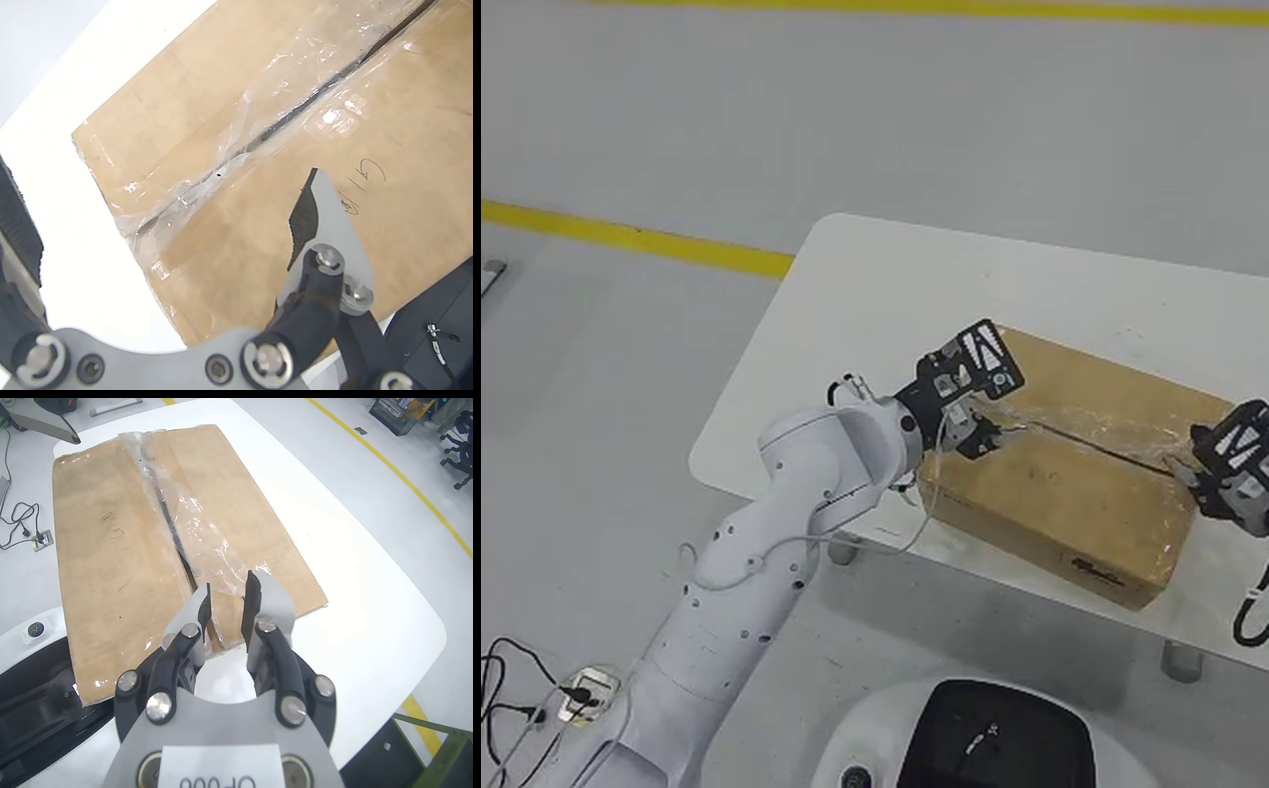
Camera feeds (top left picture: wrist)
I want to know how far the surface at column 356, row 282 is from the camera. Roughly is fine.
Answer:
10 cm
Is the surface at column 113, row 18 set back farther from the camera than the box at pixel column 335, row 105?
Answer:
yes
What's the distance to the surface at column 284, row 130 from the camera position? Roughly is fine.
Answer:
22 cm
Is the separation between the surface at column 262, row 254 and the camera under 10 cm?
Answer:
no
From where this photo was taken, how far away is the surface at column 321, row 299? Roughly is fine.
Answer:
9 cm
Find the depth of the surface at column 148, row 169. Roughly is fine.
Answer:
23 cm
